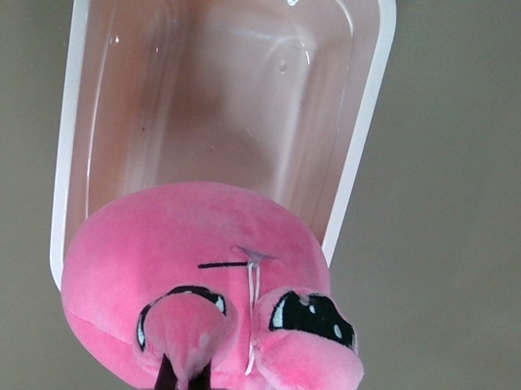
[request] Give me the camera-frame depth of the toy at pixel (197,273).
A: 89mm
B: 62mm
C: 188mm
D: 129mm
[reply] C
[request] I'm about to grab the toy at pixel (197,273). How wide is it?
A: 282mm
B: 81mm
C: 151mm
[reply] C
